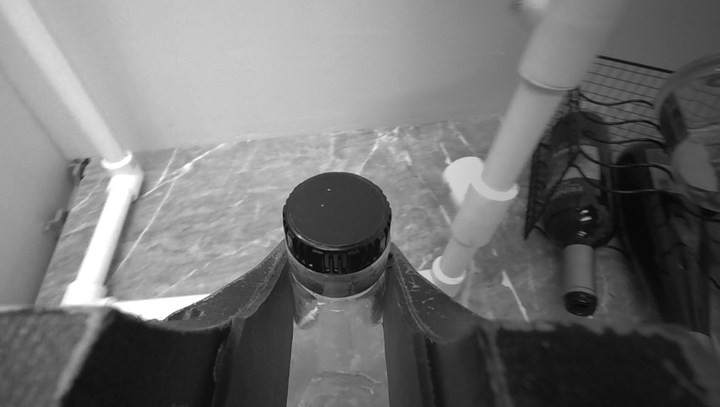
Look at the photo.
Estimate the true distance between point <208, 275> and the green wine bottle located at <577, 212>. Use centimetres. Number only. 40.9
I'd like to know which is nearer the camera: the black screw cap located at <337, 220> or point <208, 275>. black screw cap located at <337, 220>
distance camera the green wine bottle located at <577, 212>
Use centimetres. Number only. 39.4
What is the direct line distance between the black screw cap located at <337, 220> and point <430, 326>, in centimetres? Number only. 3.6
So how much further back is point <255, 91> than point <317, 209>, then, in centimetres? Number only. 40.2
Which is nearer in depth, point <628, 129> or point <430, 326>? point <430, 326>
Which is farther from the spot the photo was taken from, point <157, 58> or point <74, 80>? point <157, 58>
